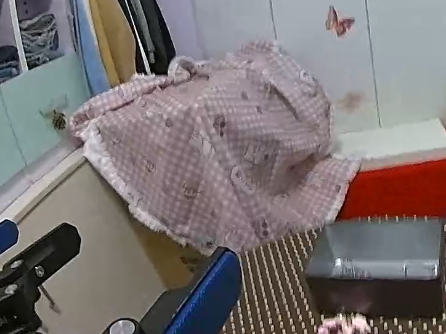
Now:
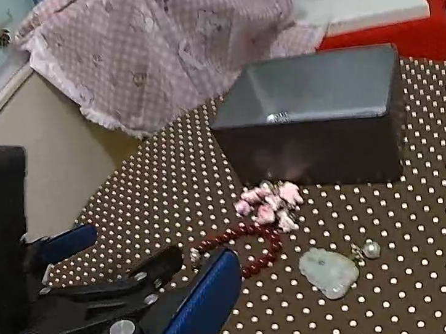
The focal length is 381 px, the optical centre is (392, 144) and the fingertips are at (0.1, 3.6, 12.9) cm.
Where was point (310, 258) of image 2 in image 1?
out of view
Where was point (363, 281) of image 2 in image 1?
out of view
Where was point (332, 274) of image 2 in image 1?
out of view
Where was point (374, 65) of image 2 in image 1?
[426, 234]
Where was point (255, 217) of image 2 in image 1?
out of view
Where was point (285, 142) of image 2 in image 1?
[354, 286]
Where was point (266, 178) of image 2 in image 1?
[340, 311]
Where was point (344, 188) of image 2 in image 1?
[400, 320]
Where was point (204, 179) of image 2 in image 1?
[285, 305]
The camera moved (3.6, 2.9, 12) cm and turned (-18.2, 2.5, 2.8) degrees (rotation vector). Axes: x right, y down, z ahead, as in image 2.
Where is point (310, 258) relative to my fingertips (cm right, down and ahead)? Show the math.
In image 1: out of view, so can't triangulate
Depth by eye: about 24.5 cm
Right of the camera: about -5.6 cm
Down from the camera: about 7.7 cm
Offset = (right, down, depth) - fingertips = (-5.6, 7.7, 24.5) - (0.1, 3.6, 12.9) = (-5.7, 4.1, 11.6) cm
Between the fingers? no
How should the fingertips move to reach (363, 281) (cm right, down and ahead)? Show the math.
In image 1: out of view, so can't triangulate
Depth by eye: about 23.6 cm
Right of the camera: about -1.9 cm
Down from the camera: about 8.9 cm
Offset = (right, down, depth) - fingertips = (-1.9, 8.9, 23.6) - (0.1, 3.6, 12.9) = (-2.0, 5.3, 10.7) cm
Between the fingers? no
